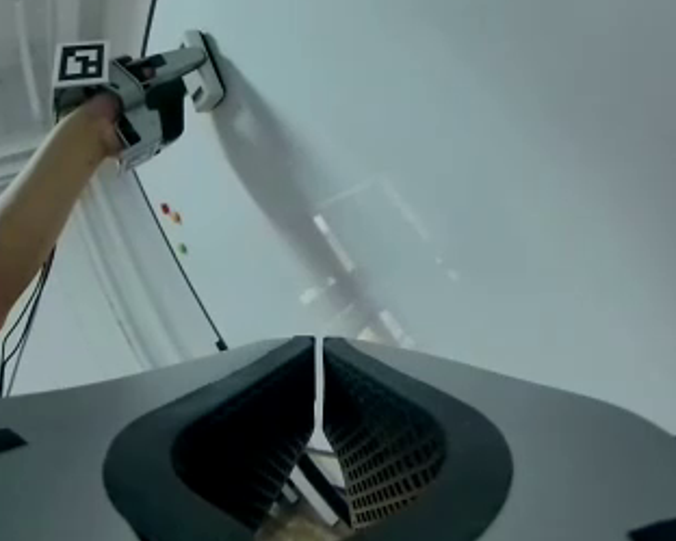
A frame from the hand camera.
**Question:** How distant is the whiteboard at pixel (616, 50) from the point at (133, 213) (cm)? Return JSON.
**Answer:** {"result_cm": 263.6}

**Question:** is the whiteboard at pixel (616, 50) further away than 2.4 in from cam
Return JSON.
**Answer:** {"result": true}

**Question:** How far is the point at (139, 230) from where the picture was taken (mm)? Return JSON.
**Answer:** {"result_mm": 2157}

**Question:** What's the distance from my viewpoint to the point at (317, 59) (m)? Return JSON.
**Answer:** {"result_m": 0.265}

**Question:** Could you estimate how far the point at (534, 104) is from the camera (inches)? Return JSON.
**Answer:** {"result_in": 6.9}

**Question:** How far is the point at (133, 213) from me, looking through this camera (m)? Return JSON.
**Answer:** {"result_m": 2.154}

